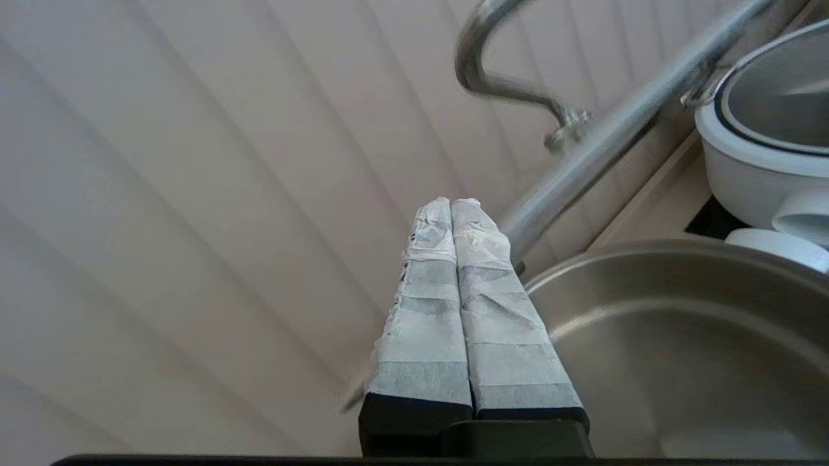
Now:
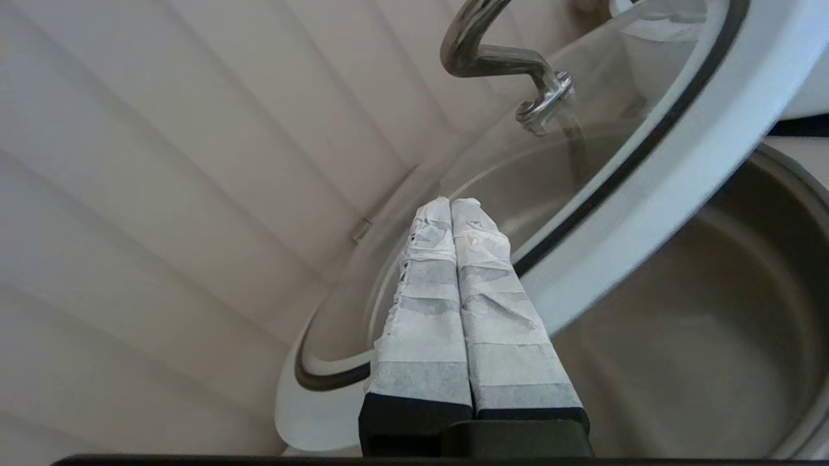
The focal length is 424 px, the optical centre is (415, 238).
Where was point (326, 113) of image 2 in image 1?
[427, 192]
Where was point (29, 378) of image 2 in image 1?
[149, 415]
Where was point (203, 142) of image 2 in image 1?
[326, 214]
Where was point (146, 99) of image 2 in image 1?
[289, 178]
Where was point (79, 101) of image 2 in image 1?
[240, 178]
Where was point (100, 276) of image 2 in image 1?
[221, 327]
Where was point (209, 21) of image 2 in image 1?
[351, 115]
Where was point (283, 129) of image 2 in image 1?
[390, 205]
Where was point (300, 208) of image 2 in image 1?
[391, 275]
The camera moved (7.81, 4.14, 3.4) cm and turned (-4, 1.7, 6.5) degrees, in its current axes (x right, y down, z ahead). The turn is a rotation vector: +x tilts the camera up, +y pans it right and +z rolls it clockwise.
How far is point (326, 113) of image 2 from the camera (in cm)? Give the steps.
Same point in image 1: (427, 192)
Lens distortion: small
Corrected for the turn = (427, 192) rotated by (4, -1.7, -6.5) degrees = (407, 161)
Shift in x = 407 - 326 = 81 px
Pixels from centre = 407 - 415 = -8 px
Depth = (focal length * move right - pixels from centre * move ahead) / shift = (424 * 7.81 - (-8) * 3.4) / 81 = (3311.44 - (-27.2)) / 81 = 3338.64 / 81 = 41.2 cm
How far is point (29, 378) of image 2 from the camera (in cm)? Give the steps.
Same point in image 1: (149, 415)
Lens distortion: small
Corrected for the turn = (149, 415) rotated by (4, -1.7, -6.5) degrees = (159, 413)
Shift in x = 159 - 29 = 130 px
Pixels from centre = 159 - 415 = -256 px
Depth = (focal length * move right - pixels from centre * move ahead) / shift = (424 * 7.81 - (-256) * 3.4) / 130 = (3311.44 - (-870.4)) / 130 = 4181.84 / 130 = 32.2 cm
